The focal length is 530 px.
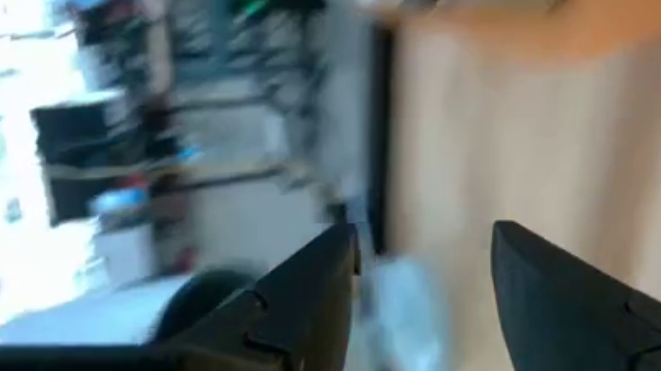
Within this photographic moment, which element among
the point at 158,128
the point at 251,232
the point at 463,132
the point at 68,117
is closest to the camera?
the point at 463,132

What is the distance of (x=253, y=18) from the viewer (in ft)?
8.84

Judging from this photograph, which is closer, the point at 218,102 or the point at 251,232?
the point at 218,102

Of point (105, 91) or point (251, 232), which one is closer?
point (105, 91)

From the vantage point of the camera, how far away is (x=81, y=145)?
292.6 cm

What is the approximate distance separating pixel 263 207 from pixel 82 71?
157.2cm

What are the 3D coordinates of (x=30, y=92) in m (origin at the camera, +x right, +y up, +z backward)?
(-1.794, 0.562, -3.313)

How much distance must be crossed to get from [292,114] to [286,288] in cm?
327.8

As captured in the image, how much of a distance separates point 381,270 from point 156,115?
287.6cm

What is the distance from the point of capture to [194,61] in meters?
2.79

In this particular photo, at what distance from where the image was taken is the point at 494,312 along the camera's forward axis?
1.081 ft

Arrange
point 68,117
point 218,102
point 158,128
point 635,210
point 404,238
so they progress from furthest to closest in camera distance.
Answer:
point 218,102, point 158,128, point 68,117, point 404,238, point 635,210

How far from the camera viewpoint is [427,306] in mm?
394

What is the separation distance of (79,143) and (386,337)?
112.18 inches

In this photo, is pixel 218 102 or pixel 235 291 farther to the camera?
pixel 218 102

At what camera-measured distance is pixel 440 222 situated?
37.2cm

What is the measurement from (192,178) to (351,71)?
147.6 centimetres

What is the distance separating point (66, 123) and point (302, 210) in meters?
1.45

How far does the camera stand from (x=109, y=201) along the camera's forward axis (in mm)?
3030

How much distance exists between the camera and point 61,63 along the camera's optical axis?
3.27m

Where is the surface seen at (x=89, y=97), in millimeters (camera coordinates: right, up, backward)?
(-1268, 469, -2900)

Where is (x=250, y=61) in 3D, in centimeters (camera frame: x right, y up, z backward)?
(-44.2, 69.4, -298.3)

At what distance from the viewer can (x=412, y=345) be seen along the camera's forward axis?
41.1 cm
